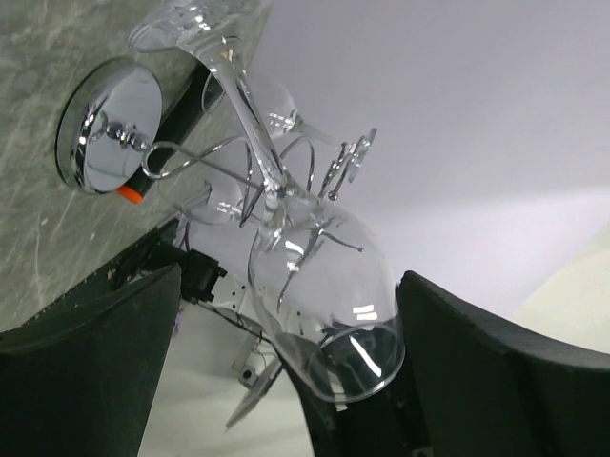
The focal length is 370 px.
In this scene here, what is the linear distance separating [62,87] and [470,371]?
0.358m

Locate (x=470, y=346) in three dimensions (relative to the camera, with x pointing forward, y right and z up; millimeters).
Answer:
(84, 38, -26)

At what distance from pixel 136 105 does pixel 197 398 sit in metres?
1.209

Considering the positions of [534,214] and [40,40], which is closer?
[40,40]

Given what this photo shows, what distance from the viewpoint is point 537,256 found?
2.927 ft

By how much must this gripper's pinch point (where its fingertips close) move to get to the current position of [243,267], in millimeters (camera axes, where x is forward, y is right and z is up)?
(863, -157, -80)

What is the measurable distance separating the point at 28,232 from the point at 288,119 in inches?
11.41

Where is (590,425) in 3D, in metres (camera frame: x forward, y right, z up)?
(0.053, 0.041, -0.028)

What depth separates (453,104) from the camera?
2.544ft

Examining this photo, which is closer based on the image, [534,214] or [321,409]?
[321,409]

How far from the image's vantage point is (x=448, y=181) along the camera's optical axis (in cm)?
84.4

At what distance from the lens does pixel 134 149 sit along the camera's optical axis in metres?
0.399

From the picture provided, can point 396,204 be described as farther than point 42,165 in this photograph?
Yes

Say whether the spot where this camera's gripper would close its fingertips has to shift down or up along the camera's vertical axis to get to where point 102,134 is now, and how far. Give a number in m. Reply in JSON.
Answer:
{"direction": "up", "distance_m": 0.110}

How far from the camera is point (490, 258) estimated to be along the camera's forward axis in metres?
0.910

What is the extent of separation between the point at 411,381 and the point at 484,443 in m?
0.190

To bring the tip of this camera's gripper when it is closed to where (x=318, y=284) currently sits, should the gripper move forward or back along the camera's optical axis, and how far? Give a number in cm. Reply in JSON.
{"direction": "forward", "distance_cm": 2.2}

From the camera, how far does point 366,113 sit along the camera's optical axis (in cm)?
80.7

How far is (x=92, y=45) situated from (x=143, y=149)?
11.2 cm

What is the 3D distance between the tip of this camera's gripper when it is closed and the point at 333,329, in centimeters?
4.3

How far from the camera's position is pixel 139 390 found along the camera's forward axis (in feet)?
0.367

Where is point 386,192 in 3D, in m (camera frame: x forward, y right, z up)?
(0.873, 0.193, 0.089)

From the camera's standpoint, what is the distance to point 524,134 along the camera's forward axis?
0.780m

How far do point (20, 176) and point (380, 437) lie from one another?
1.133 ft

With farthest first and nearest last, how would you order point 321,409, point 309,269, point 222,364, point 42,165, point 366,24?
point 222,364, point 366,24, point 42,165, point 321,409, point 309,269

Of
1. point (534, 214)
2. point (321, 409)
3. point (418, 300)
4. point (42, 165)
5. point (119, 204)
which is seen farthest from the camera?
point (534, 214)

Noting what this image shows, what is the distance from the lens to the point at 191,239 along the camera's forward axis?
1.002 meters
